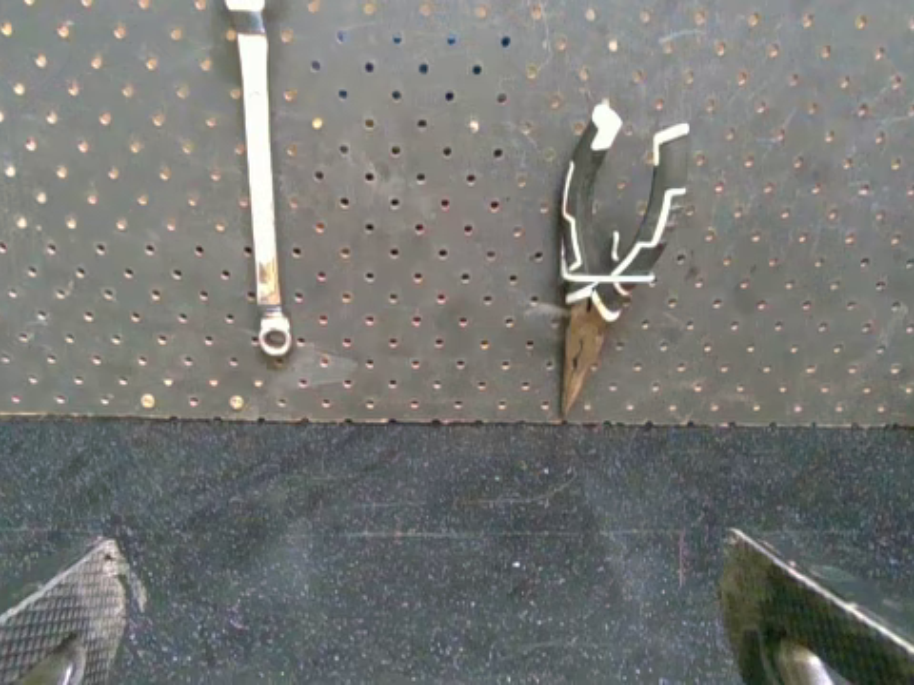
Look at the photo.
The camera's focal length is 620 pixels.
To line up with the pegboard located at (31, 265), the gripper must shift left.
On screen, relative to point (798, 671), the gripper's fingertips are higher.
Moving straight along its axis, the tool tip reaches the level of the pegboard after 23.4 cm.
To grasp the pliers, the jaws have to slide right.
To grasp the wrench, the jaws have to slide left.
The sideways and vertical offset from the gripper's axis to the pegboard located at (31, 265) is 22.0 cm to the left and 3.7 cm down.
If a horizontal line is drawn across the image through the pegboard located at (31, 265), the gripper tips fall below it.
